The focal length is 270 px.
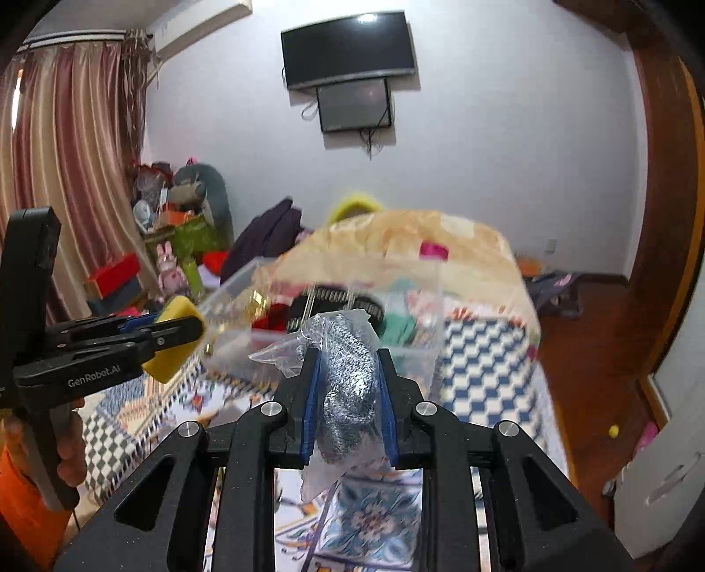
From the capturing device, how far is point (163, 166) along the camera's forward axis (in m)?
1.540

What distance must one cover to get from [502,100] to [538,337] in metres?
1.414

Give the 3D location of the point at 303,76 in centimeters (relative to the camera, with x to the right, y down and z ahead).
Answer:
(-23.4, -122.9, 118.3)

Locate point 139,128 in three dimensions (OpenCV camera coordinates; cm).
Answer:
(-166.3, -133.0, 142.7)

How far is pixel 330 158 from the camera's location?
58.40 inches

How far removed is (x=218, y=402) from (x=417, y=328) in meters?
0.243

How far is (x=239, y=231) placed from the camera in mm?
1864

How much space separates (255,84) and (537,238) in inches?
81.47

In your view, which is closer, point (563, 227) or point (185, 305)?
point (185, 305)

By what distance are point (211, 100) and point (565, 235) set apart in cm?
257.8

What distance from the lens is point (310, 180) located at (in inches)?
62.25

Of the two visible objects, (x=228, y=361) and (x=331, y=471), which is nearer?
(x=331, y=471)

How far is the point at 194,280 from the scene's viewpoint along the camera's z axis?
1051 mm

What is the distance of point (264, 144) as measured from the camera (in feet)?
4.942

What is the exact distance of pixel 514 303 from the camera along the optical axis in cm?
53.9

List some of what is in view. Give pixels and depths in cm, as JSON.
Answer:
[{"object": "bagged grey scrubber", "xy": [350, 374], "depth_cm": 11.1}]

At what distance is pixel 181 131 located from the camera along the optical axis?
1.527 metres

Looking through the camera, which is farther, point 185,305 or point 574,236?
point 574,236
